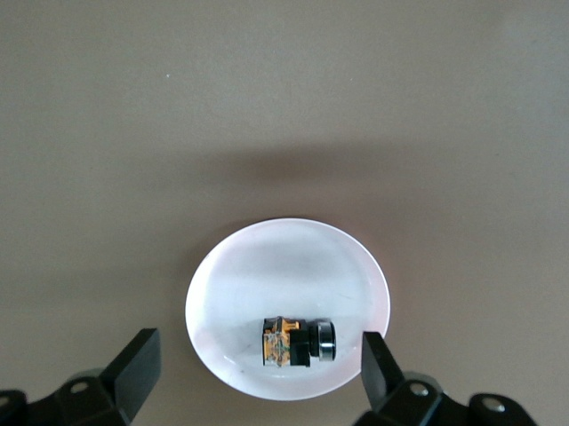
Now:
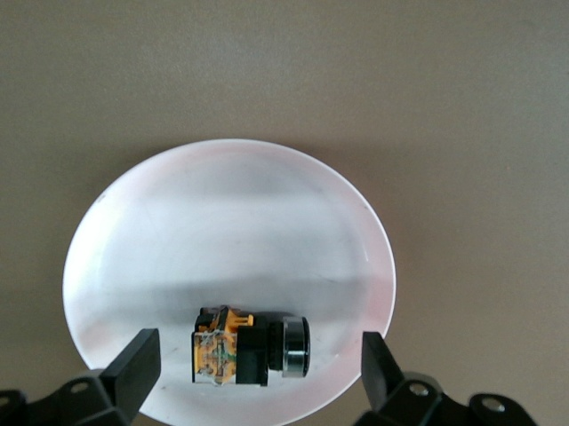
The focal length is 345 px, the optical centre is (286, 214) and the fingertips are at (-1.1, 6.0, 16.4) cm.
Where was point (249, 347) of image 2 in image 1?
[297, 342]
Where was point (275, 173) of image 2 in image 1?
[307, 233]
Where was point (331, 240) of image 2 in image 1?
[346, 272]
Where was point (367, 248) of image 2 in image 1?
[370, 277]
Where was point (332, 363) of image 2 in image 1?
[352, 353]
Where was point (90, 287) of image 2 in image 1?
[198, 308]
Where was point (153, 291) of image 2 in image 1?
[234, 309]
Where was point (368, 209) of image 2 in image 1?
[368, 254]
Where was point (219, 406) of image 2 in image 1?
[279, 382]
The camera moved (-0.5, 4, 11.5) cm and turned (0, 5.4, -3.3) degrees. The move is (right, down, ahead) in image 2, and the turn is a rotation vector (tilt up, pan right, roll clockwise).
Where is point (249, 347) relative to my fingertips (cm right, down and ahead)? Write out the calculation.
In image 1: (297, 342)
Lens distortion: small
With the camera's turn undone = (297, 342) rotated by (0, -5.4, 3.3) degrees = (257, 342)
Parallax in x = 257 - 249 = 8 px, too small to triangulate
Depth ~ 19.1 cm
Right of the camera = (x - centre x) * depth / focal length = (249 - 286) * 19.1 / 345 = -2.0 cm
Down from the camera = (y - centre y) * depth / focal length = (347 - 214) * 19.1 / 345 = 7.4 cm
From the fingertips = (right, down, depth) - fingertips = (-2.0, 7.4, 19.1) - (-1.1, 6.0, 16.4) = (-0.9, 1.4, 2.7) cm
Between the fingers? no
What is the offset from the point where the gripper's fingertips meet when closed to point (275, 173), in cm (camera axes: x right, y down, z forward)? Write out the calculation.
In image 1: (307, 233)
Lens distortion: small
With the camera's turn undone = (307, 233) rotated by (0, -5.4, 3.3) degrees = (273, 233)
Parallax in y = 233 - 173 = 60 px
Pixels from centre = 233 - 214 = 19 px
Depth = (focal length * move down - pixels from centre * move ahead) / parallax = (345 * 4 - 19 * 11.5) / 60 = (1380 - 218.5) / 60 = 1161.5 / 60 = 19.4 cm
Right of the camera = (x - centre x) * depth / focal length = (275 - 286) * 19.4 / 345 = -0.6 cm
Down from the camera = (y - centre y) * depth / focal length = (173 - 214) * 19.4 / 345 = -2.3 cm
From the fingertips = (right, down, depth) - fingertips = (-0.6, -2.3, 19.4) - (-1.1, 6.0, 16.4) = (0.5, -8.3, 3.0) cm
Between the fingers? no
